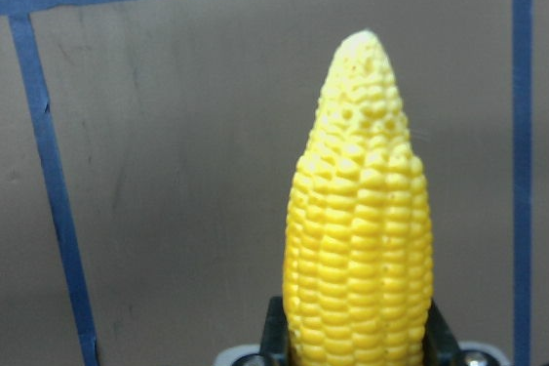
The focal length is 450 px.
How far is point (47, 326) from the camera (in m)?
0.242
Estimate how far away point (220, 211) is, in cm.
23.3
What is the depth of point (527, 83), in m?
0.224
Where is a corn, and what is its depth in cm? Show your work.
Position in the image: (357, 236)
Edge pixels: (287, 211), (430, 211)
Size in pixels = 430 - 287 = 143 px
True size ≈ 4.1 cm
Distance = focal length * true size / size in pixels = 450 * 4.1 / 143 = 12.9 cm
